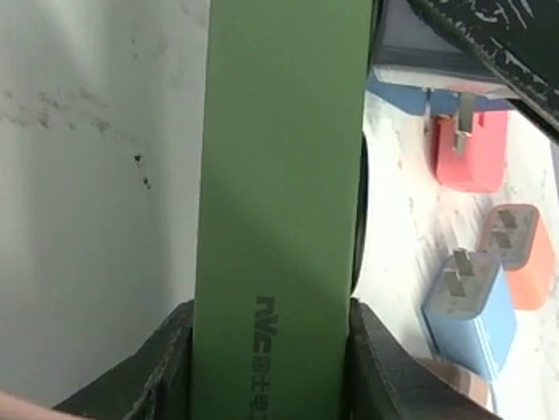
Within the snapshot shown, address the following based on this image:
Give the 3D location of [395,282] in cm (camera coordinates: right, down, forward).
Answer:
(4.7, 3.0, 25.5)

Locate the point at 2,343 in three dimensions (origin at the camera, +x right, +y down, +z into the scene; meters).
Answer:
(-0.054, 0.026, 0.122)

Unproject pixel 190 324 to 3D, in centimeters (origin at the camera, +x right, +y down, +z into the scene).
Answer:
(-1.8, 2.3, 12.3)

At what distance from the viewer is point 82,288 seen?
0.137 meters

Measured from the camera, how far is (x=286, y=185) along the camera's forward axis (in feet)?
0.365

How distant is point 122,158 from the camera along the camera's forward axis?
5.71 inches

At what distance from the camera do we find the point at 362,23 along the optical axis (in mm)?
110

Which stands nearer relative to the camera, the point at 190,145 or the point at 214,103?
the point at 214,103

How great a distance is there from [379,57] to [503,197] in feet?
0.847

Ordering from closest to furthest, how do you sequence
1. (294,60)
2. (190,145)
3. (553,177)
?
(294,60) → (190,145) → (553,177)

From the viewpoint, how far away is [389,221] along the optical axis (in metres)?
0.250

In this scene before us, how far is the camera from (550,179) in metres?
0.442

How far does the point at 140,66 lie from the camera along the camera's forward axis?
14.9 cm

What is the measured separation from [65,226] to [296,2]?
0.218ft

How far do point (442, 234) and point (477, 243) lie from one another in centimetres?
4.7

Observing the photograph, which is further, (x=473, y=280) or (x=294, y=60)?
(x=473, y=280)

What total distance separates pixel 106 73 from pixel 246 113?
0.153 ft

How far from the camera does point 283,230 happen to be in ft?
0.367

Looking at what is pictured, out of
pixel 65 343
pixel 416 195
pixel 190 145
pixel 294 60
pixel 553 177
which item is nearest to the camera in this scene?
pixel 294 60

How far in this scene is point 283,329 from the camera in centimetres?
11.3

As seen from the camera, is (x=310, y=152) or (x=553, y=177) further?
(x=553, y=177)

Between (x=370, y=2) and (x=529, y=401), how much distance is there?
385 millimetres

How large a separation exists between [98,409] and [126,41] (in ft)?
0.296
